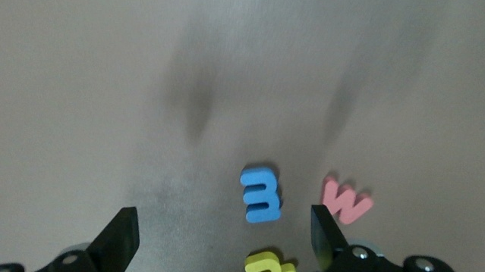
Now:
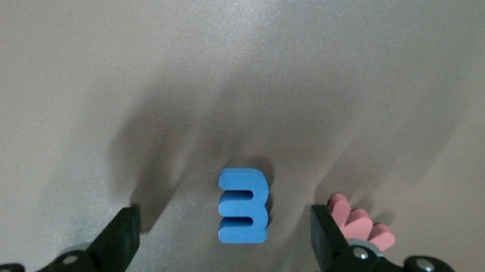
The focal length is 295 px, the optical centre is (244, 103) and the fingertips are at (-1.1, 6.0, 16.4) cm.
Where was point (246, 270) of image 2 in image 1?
[270, 241]
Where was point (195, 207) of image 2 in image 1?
[227, 200]
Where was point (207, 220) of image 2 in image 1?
[237, 208]
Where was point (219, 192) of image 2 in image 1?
[242, 187]
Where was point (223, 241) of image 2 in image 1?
[250, 221]
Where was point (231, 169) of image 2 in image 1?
[248, 170]
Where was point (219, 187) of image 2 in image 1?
[241, 184]
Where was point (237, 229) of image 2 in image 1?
[259, 212]
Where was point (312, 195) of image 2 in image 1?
[310, 181]
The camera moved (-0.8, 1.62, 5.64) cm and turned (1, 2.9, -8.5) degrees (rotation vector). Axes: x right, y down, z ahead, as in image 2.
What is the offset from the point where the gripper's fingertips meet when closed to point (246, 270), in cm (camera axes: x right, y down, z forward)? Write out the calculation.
Same point in image 1: (270, 241)
Lens distortion: small
Corrected for the turn = (270, 241) rotated by (-1, -2.9, 8.5) degrees = (234, 248)
Disparity in y = 248 - 270 = -22 px
Pixels from centre = 248 - 103 = 145 px
Depth = (focal length * move down - pixels from centre * move ahead) / disparity = (295 * 1.62 - 145 * 5.64) / (-22) = (477.9 - 817.8) / (-22) = -339.9 / (-22) = 15.4 cm
Right of the camera = (x - centre x) * depth / focal length = (246 - 244) * 15.4 / 295 = 0.1 cm
Down from the camera = (y - centre y) * depth / focal length = (270 - 103) * 15.4 / 295 = 8.7 cm
Offset = (right, down, depth) - fingertips = (0.1, 8.7, 15.4) - (-1.1, 6.0, 16.4) = (1.2, 2.7, -1.0) cm
Between the fingers? no
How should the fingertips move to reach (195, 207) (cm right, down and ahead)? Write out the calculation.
Same point in image 1: (227, 200)
Lens distortion: small
Corrected for the turn = (227, 200) rotated by (-1, -2.9, 8.5) degrees = (197, 202)
Disparity in y = 202 - 207 = -5 px, too small to triangulate
Estimated depth: about 14.9 cm
Right of the camera = (x - centre x) * depth / focal length = (195 - 244) * 14.9 / 295 = -2.5 cm
Down from the camera = (y - centre y) * depth / focal length = (207 - 103) * 14.9 / 295 = 5.3 cm
Offset = (right, down, depth) - fingertips = (-2.5, 5.3, 14.9) - (-1.1, 6.0, 16.4) = (-1.4, -0.7, -1.5) cm
Between the fingers? yes
